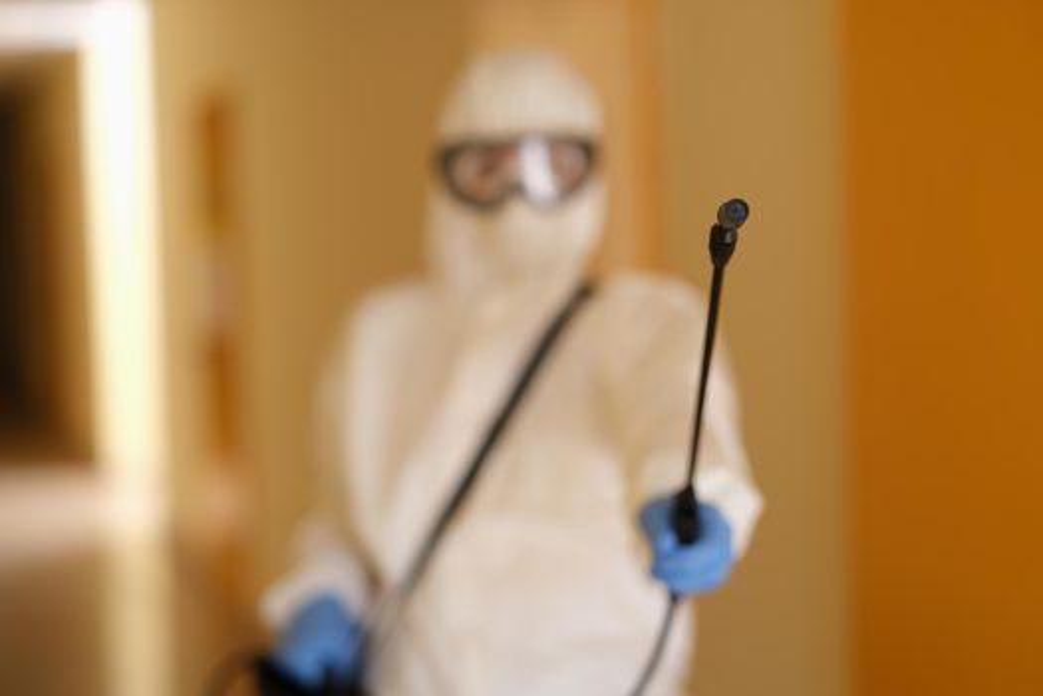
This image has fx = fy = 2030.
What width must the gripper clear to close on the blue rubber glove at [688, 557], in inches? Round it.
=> The breadth of the blue rubber glove at [688, 557] is about 4 in.
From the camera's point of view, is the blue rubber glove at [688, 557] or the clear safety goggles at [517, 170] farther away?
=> Between the clear safety goggles at [517, 170] and the blue rubber glove at [688, 557], the one lying at greater depth is the clear safety goggles.
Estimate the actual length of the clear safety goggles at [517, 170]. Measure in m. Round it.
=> Taking its longest dimension, the clear safety goggles at [517, 170] measures about 0.17 m.
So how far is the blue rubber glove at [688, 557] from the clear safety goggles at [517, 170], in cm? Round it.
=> The blue rubber glove at [688, 557] and the clear safety goggles at [517, 170] sit about 68 cm from each other.
